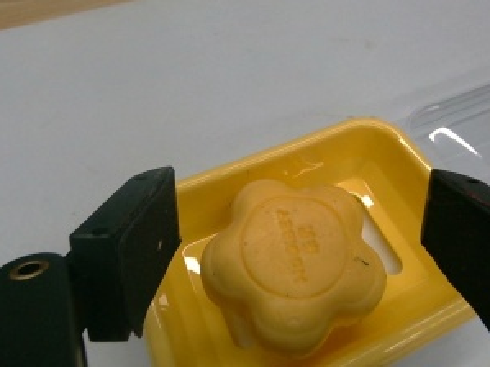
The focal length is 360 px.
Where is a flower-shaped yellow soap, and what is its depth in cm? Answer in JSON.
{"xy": [292, 272], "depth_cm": 11.6}
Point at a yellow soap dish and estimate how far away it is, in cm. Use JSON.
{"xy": [358, 156], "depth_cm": 17.4}
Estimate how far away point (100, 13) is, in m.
0.270
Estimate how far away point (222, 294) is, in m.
0.120
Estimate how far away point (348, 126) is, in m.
0.164
